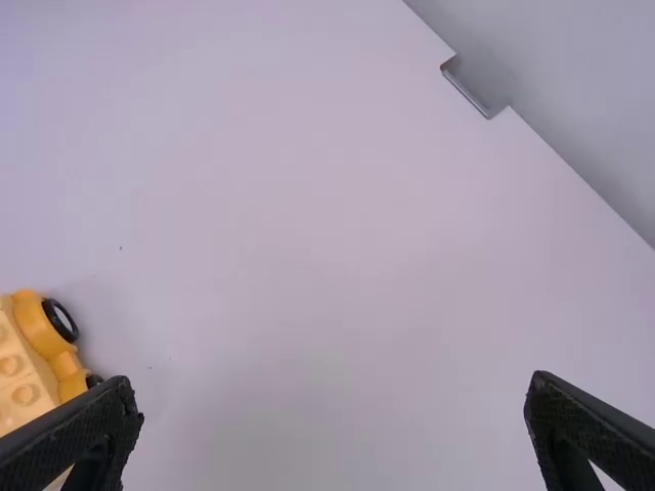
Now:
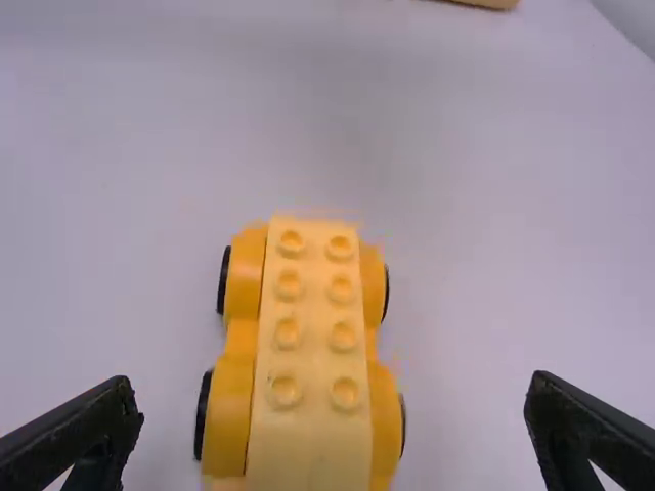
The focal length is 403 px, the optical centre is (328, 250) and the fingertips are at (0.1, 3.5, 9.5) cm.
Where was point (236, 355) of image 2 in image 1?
out of view
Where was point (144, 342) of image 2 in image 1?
out of view
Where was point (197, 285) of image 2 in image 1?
out of view
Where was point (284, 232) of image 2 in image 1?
out of view
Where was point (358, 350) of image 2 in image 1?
[40, 393]
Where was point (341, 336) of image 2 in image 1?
[23, 392]
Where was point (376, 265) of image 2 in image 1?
[31, 309]
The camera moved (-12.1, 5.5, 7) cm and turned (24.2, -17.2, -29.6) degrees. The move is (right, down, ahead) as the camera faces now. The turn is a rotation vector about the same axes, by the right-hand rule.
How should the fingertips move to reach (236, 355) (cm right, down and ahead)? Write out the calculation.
Same point in image 1: out of view, so can't triangulate
Estimated depth ≈ 11.7 cm
Right of the camera = (x − centre x) × depth ÷ focal length = (236 − 328) × 11.7 ÷ 403 = -2.7 cm
Down from the camera = (y − centre y) × depth ÷ focal length = (355 − 250) × 11.7 ÷ 403 = 3.0 cm
Offset = (right, down, depth) − fingertips = (-2.7, 3.0, 11.7) − (0.1, 3.5, 9.5) = (-2.8, -0.5, 2.2) cm
Would closing now pinch that exact spot? no
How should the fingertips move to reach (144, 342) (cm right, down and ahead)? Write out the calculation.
Same point in image 1: out of view, so can't triangulate
Estimated depth ≈ 14.5 cm
Right of the camera = (x − centre x) × depth ÷ focal length = (144 − 328) × 14.5 ÷ 403 = -6.6 cm
Down from the camera = (y − centre y) × depth ÷ focal length = (342 − 250) × 14.5 ÷ 403 = 3.3 cm
Offset = (right, down, depth) − fingertips = (-6.6, 3.3, 14.5) − (0.1, 3.5, 9.5) = (-6.7, -0.2, 5.0) cm
Would closing now pinch that exact spot? no
